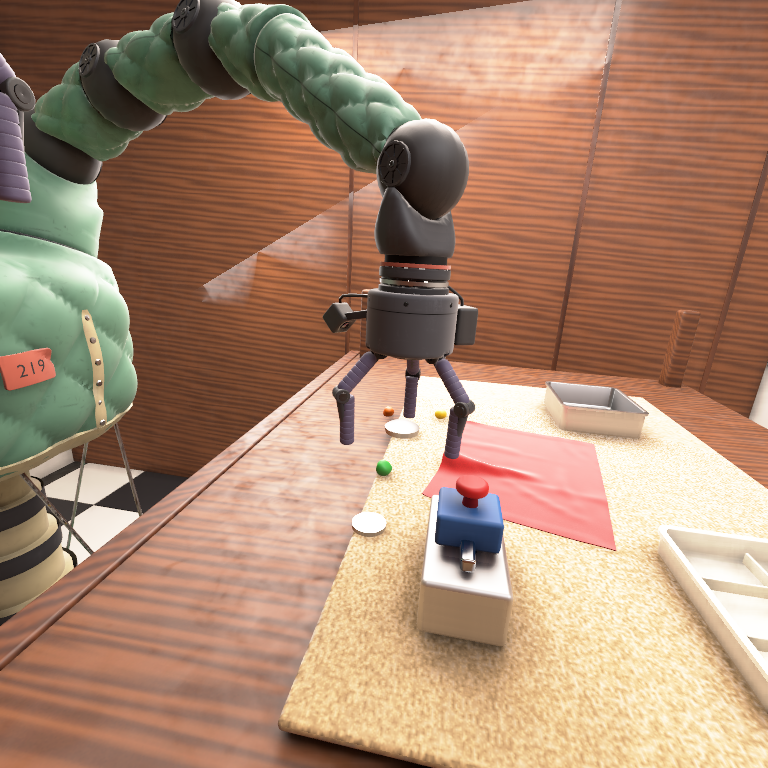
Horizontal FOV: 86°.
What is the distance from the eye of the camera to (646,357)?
137.8 centimetres

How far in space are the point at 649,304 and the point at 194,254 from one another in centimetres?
162.1

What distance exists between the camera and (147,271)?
1614 millimetres

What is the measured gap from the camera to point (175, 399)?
1.75 metres

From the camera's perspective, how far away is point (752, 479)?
23.93 inches

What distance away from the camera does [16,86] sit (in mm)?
197

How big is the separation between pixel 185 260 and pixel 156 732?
1609 mm

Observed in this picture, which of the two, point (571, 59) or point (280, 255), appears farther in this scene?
point (280, 255)

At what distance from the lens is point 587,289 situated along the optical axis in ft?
4.44

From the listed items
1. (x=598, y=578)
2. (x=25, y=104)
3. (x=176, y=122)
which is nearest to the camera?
(x=25, y=104)

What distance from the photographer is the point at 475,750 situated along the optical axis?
24.9cm

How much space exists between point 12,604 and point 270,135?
1424 millimetres

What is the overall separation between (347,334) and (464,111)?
81.2 centimetres

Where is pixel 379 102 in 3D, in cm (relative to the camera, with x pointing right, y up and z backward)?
(-0.4, 23.1, -33.5)

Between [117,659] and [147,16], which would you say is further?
[147,16]

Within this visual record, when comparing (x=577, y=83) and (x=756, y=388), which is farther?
(x=756, y=388)

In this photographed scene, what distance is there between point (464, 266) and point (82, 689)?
1.36 metres

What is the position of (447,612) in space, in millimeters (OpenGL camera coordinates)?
(49, -176, -315)

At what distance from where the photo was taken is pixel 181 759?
0.816ft

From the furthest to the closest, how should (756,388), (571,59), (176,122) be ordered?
(176,122), (756,388), (571,59)

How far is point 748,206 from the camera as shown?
3.982 feet

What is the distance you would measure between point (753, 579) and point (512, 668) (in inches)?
11.23

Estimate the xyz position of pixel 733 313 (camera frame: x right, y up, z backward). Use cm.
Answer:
(110.8, 22.4, -129.7)
